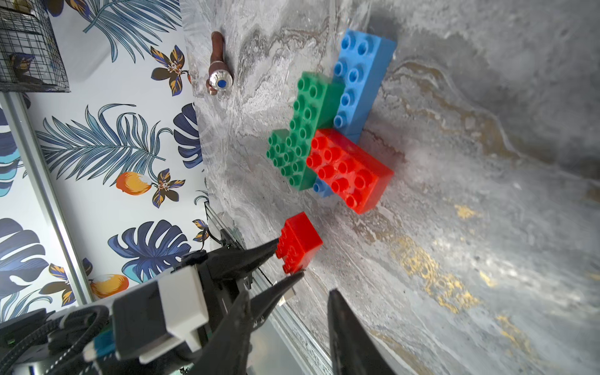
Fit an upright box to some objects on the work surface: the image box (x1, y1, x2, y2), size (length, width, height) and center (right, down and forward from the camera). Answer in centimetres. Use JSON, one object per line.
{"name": "blue toy brick", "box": [334, 30, 397, 143], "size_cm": [6.4, 3.2, 2.5], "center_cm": [4.3, -7.2, 16.3]}

